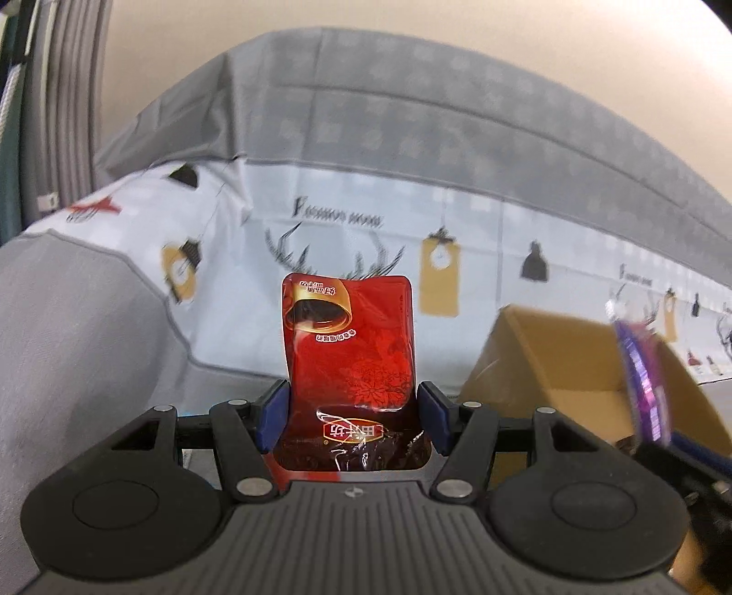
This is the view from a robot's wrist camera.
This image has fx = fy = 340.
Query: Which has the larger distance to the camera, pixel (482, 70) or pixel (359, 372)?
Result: pixel (482, 70)
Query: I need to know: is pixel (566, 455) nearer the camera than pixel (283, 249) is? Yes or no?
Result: yes
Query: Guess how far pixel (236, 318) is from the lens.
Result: 40.2 cm
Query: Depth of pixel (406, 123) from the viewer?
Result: 45.5 cm
